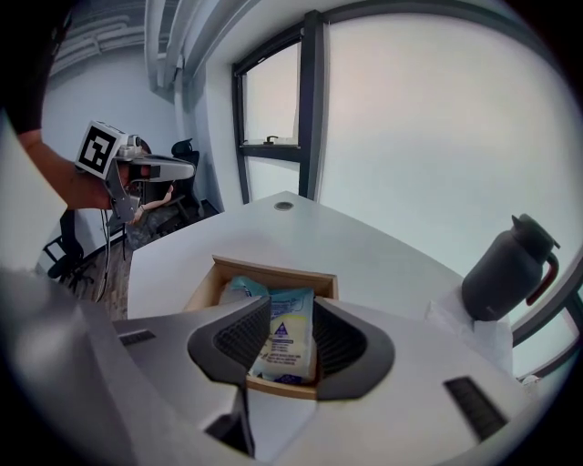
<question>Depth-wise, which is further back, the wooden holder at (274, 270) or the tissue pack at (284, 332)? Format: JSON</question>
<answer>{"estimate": "wooden holder"}</answer>
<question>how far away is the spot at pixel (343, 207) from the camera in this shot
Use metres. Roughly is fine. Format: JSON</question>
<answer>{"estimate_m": 0.78}</answer>
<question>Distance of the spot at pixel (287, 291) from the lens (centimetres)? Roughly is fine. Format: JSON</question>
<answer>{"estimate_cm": 16}</answer>
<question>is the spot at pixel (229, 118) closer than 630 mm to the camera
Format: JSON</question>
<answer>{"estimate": false}</answer>
